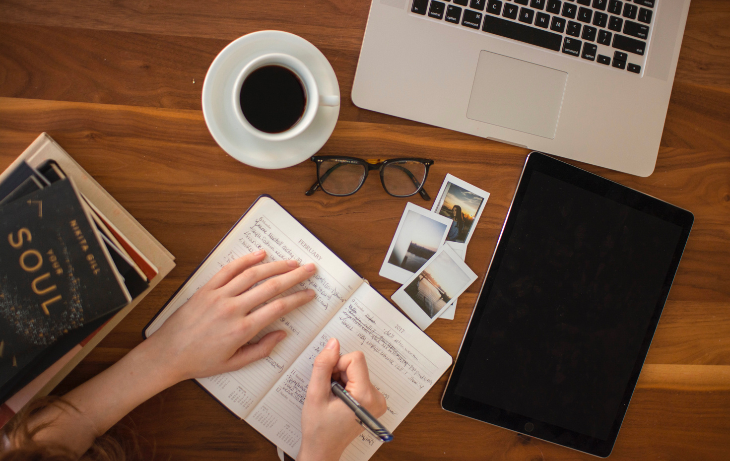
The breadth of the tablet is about 20.8 cm.
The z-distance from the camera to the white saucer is 45.7 cm.
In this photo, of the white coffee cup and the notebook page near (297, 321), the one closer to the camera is the white coffee cup.
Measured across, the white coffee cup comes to 8.2 cm.
